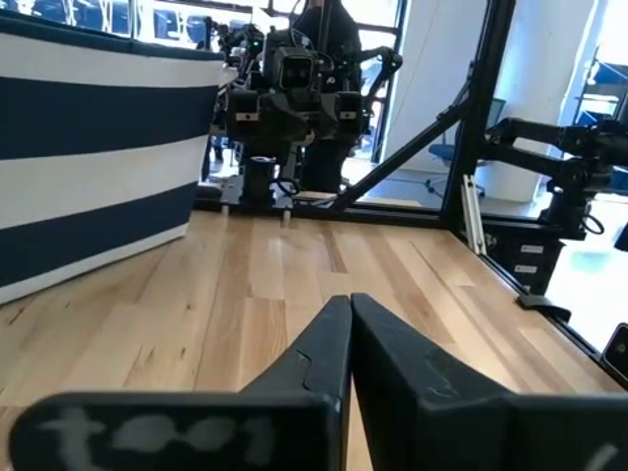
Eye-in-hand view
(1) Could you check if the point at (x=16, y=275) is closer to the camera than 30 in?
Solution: Yep.
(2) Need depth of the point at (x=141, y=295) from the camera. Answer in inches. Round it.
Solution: 18 in, roughly.
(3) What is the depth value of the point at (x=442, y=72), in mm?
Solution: The point at (x=442, y=72) sits about 4283 mm away.
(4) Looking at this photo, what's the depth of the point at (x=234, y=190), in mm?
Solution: That's 791 mm.
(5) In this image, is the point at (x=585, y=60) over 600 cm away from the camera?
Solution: Nope.
